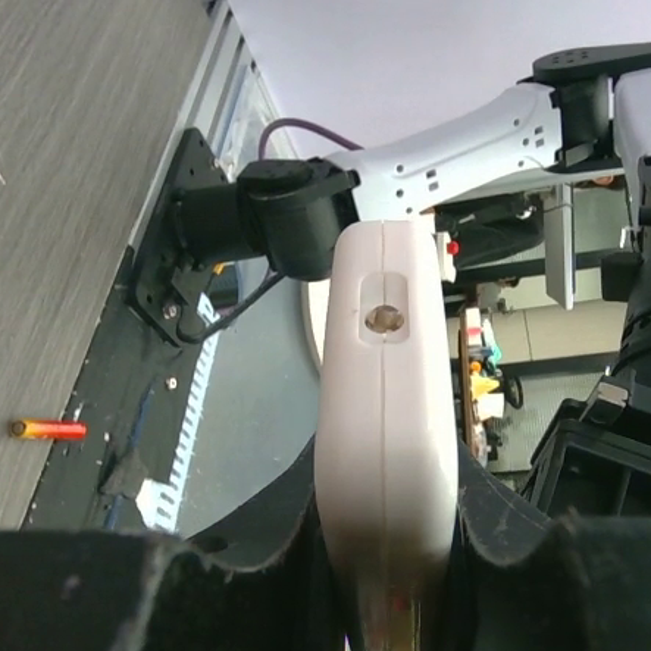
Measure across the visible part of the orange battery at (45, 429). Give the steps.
Real size ≈ 4.1 cm
Edges: (10, 428), (85, 431)
Size in the image = √((85 - 10)² + (431 - 428)²) = 75 px
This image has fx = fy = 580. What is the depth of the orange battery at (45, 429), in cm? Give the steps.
Distance = focal length · real size / size in the image = 580 · 4.1 / 75 = 31.7 cm
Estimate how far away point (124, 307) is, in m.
0.398
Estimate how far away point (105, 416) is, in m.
0.366
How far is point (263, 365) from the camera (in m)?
0.616
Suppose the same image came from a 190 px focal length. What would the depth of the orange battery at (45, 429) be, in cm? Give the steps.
Distance = focal length · real size / size in the image = 190 · 4.1 / 75 = 10.4 cm
